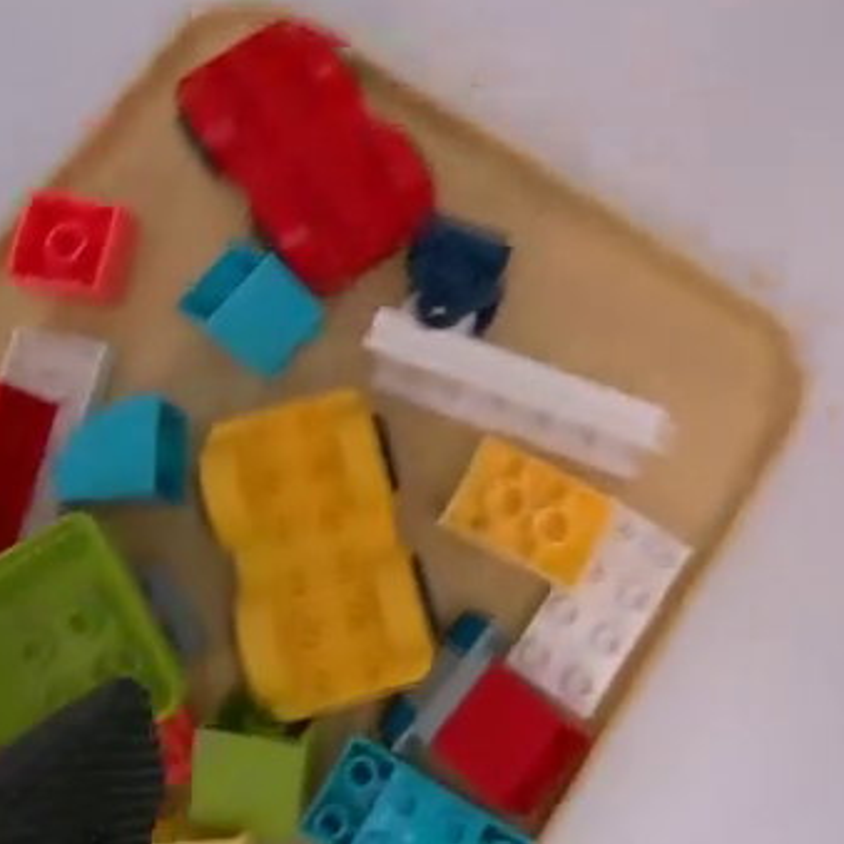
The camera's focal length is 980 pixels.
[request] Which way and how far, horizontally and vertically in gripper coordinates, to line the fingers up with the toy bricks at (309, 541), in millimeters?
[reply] Left: 71 millimeters, down: 111 millimeters
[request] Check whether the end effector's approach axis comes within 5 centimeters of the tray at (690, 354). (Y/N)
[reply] N
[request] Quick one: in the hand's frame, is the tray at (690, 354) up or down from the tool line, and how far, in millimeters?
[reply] Down: 76 millimeters
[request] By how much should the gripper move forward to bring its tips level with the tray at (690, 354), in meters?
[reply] 0.249 meters
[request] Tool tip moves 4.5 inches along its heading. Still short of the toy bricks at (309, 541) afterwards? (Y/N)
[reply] Y
